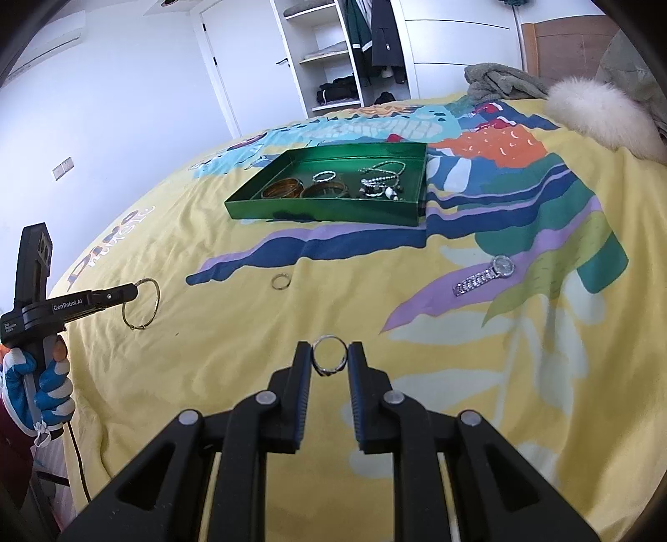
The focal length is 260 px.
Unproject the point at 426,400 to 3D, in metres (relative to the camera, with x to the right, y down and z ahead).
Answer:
(0.063, 0.078, 0.146)

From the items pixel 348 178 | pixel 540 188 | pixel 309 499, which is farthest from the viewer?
pixel 348 178

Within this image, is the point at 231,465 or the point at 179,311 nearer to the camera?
the point at 231,465

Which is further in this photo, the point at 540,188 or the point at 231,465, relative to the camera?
the point at 540,188

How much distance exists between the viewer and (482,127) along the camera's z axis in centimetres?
44.5

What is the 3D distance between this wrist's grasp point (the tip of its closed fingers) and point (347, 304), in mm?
98

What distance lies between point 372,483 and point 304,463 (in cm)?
4.7

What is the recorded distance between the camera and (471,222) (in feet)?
0.816

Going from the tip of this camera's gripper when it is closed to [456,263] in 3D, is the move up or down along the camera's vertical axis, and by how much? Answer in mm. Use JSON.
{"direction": "up", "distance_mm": 53}

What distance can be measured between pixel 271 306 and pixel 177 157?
2263 millimetres

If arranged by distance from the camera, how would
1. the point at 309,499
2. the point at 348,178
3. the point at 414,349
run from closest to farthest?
the point at 309,499 < the point at 414,349 < the point at 348,178

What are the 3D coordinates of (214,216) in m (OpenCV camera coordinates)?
(-0.213, -0.119, 0.428)

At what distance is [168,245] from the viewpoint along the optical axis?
1.342 ft

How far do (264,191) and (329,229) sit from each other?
17.7cm

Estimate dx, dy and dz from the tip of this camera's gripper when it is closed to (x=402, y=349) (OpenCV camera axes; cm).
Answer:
(5.1, 1.3, 4.5)

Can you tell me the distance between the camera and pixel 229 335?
23.1 centimetres

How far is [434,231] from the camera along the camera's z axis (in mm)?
249

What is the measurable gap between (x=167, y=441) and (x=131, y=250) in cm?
58.9

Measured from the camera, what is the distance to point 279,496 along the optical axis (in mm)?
122

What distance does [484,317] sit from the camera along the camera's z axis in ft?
0.564

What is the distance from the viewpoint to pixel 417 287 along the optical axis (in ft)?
0.713

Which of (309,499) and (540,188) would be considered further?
(540,188)

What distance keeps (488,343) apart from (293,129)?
0.944 metres

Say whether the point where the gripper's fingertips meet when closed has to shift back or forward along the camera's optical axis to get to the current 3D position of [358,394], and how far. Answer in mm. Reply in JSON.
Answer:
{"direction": "back", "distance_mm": 49}

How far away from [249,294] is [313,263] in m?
0.076

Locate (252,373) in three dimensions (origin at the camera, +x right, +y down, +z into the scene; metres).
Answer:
(-0.065, 0.077, 0.197)

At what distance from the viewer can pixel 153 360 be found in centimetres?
23.1
